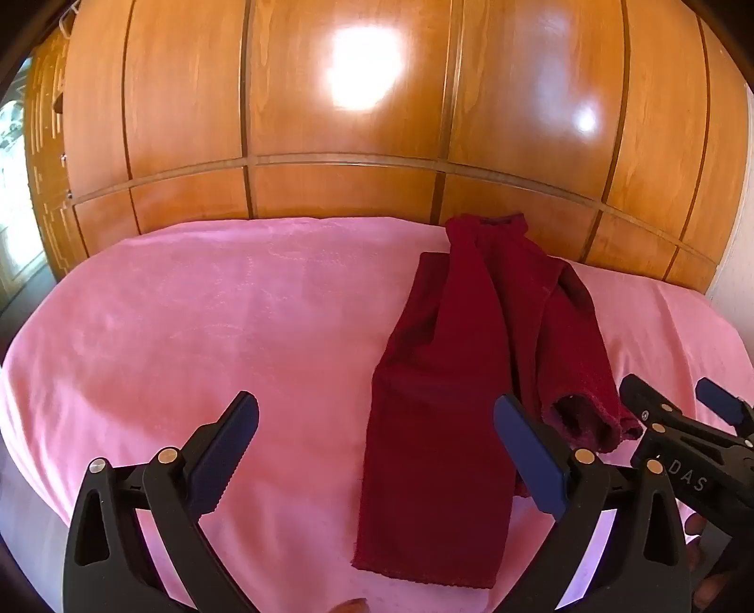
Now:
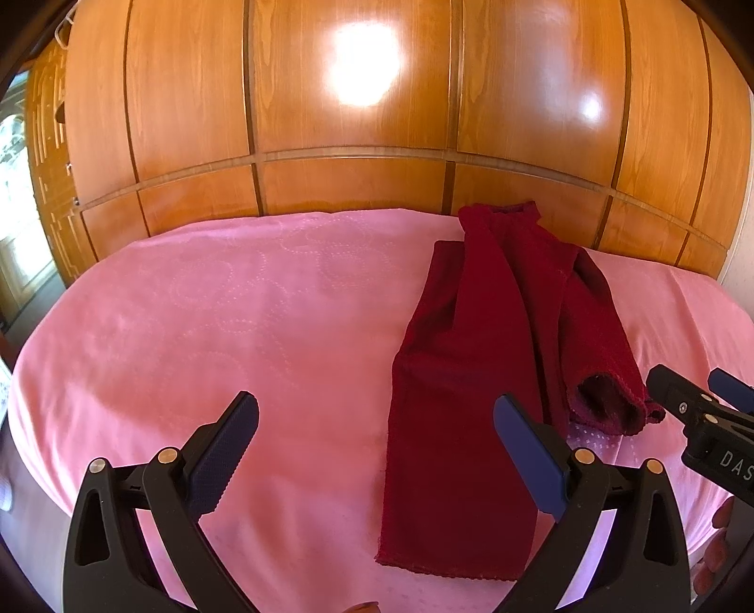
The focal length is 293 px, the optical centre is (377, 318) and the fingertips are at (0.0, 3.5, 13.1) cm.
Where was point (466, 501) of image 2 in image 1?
[440, 511]
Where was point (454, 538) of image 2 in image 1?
[427, 546]
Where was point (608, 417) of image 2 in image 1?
[583, 434]
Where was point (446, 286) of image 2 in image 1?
[429, 298]
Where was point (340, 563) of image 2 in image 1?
[317, 566]
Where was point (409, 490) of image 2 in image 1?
[385, 499]
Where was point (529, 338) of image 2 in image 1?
[508, 354]
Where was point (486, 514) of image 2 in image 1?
[458, 524]
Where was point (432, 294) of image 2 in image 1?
[415, 306]
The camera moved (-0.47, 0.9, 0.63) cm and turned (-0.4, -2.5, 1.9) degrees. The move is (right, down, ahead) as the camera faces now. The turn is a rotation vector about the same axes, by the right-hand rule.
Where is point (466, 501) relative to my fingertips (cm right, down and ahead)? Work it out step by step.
In image 1: (440, 511)
Lens distortion: too large to triangulate
Depth by eye ≈ 17.2 cm
Right of the camera ≈ 6.3 cm
Down from the camera ≈ 13.1 cm
From the fingertips = (right, down, depth) - fingertips = (6.3, 13.1, 17.2) - (0.0, 3.5, 13.1) = (6.3, 9.6, 4.1) cm
Between the fingers? no
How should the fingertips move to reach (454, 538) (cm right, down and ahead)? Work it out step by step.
In image 1: (427, 546)
Lens distortion: too large to triangulate
Depth by eye ≈ 15.0 cm
Right of the camera ≈ 5.1 cm
Down from the camera ≈ 14.7 cm
From the fingertips = (right, down, depth) - fingertips = (5.1, 14.7, 15.0) - (0.0, 3.5, 13.1) = (5.1, 11.2, 1.9) cm
Between the fingers? no
